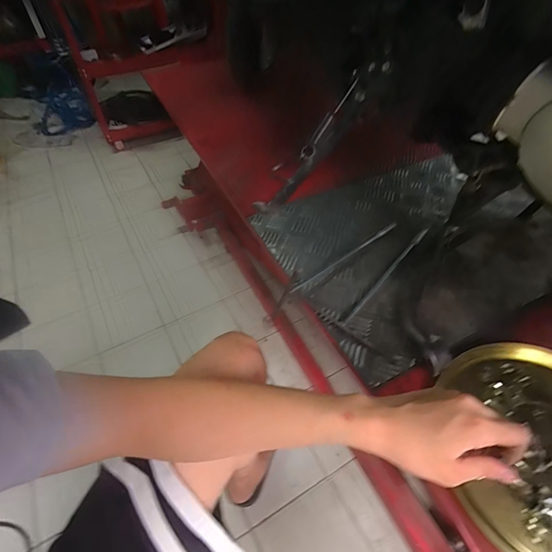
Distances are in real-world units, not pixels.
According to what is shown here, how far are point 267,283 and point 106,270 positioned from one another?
562 millimetres

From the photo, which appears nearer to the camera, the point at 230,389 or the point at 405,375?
the point at 230,389

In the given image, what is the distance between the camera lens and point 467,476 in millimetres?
298

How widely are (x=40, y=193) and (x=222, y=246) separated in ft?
2.563

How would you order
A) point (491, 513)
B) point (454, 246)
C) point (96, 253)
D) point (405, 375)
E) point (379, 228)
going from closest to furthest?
1. point (491, 513)
2. point (405, 375)
3. point (454, 246)
4. point (379, 228)
5. point (96, 253)

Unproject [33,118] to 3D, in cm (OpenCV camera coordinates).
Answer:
(-118.7, -76.9, 167.6)

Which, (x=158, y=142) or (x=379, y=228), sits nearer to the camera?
(x=379, y=228)

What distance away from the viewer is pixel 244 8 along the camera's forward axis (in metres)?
0.743

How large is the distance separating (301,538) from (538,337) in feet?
1.979

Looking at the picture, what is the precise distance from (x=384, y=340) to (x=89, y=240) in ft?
3.829

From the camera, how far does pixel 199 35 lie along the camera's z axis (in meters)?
1.293

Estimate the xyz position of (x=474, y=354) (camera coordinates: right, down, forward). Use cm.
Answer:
(27.1, 10.7, 46.7)

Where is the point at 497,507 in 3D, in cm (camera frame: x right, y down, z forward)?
(23.0, 24.1, 35.6)

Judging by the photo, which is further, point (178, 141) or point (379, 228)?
point (178, 141)

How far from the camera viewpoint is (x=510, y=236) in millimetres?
619

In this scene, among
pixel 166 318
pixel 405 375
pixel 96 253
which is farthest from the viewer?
pixel 96 253

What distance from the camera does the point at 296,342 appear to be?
3.298 ft

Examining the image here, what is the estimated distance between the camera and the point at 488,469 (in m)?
0.300

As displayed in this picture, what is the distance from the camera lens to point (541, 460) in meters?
0.380

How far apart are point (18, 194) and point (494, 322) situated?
163.9 cm

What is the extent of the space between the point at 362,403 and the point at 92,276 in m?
1.107

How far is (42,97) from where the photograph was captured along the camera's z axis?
5.047 feet

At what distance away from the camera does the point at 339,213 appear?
66.1 cm
